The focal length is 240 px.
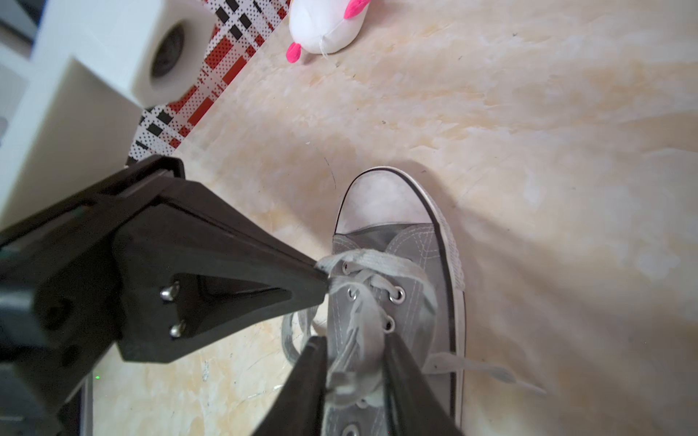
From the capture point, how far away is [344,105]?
0.984 ft

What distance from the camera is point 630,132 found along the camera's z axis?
0.156m

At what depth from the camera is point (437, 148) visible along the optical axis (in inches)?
8.50

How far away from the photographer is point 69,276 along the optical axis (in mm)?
67

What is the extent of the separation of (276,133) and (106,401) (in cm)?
35.8

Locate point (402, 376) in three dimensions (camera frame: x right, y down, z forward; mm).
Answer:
(16, 45, 73)

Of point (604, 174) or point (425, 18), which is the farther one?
point (425, 18)

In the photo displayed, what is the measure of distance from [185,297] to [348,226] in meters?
0.103

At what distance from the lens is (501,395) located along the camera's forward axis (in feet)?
0.444

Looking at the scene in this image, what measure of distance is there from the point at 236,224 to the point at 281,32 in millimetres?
516

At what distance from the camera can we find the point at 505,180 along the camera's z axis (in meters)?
0.179

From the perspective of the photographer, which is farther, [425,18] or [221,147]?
[221,147]

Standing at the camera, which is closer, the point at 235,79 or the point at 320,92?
the point at 320,92

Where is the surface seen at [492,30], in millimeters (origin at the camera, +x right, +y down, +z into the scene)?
(141, -170, 243)

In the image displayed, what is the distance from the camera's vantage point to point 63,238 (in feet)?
0.238

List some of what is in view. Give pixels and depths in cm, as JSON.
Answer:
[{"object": "pink-and-white plush toy", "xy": [325, 26], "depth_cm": 30.7}]

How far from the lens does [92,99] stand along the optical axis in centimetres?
7.3

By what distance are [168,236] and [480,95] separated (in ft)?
0.813
